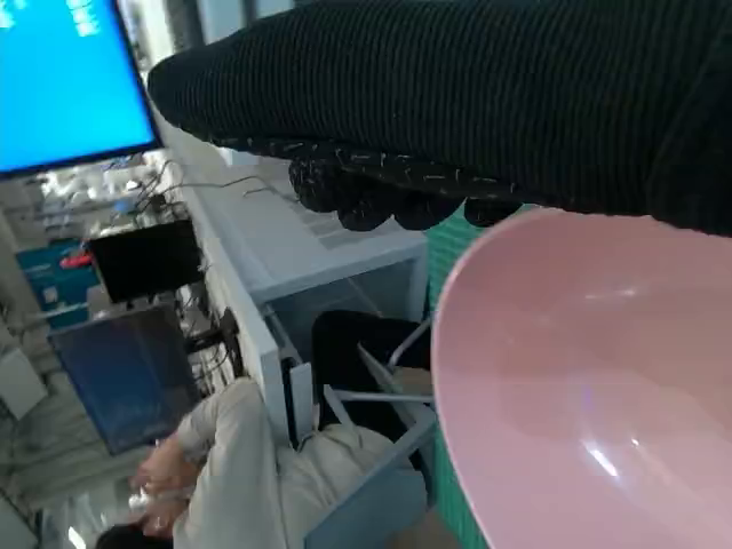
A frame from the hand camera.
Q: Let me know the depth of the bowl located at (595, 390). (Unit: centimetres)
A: Roughly 17.5 centimetres.
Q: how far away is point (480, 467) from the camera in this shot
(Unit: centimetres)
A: Roughly 18.7 centimetres.
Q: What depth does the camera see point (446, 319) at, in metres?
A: Roughly 0.176 metres.
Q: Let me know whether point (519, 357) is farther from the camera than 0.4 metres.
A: No.
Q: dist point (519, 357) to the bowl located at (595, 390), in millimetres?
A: Roughly 30 millimetres.
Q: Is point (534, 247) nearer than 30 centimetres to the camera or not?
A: Yes.
